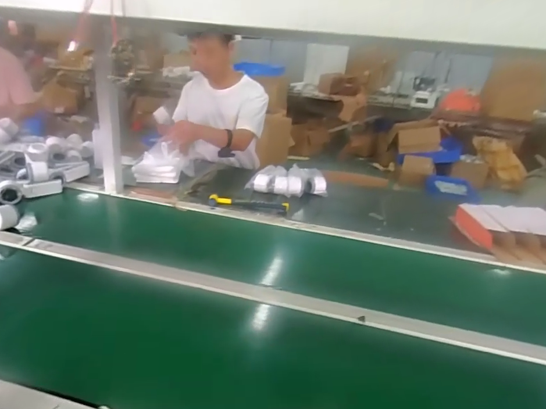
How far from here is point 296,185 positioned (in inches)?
49.72

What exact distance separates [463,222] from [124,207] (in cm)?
103.2

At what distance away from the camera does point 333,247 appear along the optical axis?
1.09m

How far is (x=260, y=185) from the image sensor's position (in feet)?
4.16

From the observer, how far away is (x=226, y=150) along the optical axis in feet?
4.87

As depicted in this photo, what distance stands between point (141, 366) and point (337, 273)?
67.6cm

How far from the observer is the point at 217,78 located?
5.140 ft

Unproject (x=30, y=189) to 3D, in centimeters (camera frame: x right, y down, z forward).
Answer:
(-71.0, -4.4, 106.2)

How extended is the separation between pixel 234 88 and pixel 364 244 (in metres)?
0.90

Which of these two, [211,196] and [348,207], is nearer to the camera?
[211,196]

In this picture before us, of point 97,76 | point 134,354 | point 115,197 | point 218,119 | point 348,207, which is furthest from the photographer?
point 218,119

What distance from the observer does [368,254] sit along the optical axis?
3.460 feet

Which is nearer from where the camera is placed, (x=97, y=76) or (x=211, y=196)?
(x=97, y=76)

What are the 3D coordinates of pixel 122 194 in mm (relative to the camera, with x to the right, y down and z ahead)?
(-476, -32, 1163)

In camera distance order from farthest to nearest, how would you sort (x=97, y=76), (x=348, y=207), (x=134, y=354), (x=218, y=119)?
(x=218, y=119) > (x=348, y=207) > (x=97, y=76) > (x=134, y=354)

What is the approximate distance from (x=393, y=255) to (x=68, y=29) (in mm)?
1596

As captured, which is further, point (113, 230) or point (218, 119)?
point (218, 119)

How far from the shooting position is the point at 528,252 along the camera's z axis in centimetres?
107.3

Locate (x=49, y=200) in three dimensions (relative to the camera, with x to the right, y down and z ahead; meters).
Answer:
(-0.701, -0.012, 1.142)

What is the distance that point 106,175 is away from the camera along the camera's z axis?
1.14 meters

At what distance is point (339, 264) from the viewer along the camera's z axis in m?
1.10

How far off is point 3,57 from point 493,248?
197.6cm

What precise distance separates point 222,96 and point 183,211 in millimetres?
666
